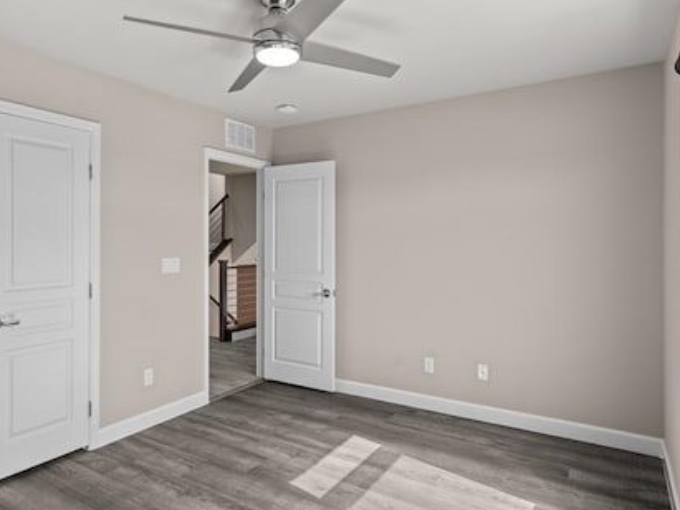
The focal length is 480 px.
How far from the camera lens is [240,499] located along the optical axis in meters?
2.62

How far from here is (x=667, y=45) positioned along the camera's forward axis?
9.80 ft

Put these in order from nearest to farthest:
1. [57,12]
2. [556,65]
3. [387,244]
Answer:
[57,12] → [556,65] → [387,244]

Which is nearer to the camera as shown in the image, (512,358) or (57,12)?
(57,12)

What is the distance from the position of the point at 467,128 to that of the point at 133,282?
9.42ft

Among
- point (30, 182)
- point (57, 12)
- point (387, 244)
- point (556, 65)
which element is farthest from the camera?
point (387, 244)

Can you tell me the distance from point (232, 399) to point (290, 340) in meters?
0.81

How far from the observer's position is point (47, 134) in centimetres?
289

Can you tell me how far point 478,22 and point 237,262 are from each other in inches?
229

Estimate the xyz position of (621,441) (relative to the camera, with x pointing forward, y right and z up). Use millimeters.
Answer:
(3424, 1883, -1259)

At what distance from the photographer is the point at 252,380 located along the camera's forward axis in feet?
16.1

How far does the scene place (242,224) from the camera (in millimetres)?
7731

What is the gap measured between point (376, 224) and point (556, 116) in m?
1.62

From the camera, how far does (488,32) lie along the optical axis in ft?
9.06

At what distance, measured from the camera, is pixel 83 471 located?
9.42 ft

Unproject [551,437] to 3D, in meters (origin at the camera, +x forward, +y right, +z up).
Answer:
(3.61, 1.51, -1.32)

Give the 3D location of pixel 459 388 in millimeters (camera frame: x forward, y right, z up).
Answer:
(4002, 951, -1084)

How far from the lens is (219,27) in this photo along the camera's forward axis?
2544mm

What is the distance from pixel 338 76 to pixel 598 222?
6.80 ft

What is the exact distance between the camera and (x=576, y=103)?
3.53m

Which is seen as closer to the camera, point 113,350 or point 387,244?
point 113,350

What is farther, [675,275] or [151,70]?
[151,70]

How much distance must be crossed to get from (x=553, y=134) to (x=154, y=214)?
3.04 m
